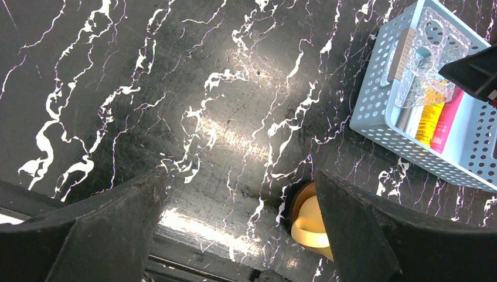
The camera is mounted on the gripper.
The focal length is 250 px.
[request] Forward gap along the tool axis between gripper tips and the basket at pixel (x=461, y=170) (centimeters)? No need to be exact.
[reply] 12 centimeters
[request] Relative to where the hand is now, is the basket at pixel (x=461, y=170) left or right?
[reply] Right
